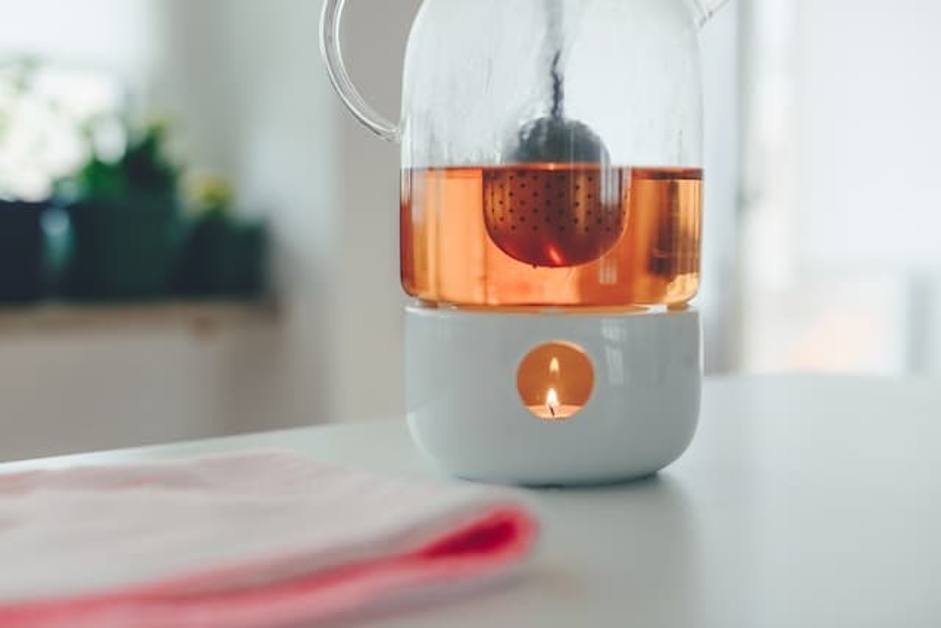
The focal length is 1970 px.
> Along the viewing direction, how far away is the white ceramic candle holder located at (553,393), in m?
0.892
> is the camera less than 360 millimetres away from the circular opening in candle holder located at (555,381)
No
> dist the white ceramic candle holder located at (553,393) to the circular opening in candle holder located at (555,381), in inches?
0.3
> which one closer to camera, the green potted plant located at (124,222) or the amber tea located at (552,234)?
amber tea
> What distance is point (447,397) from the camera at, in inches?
34.7
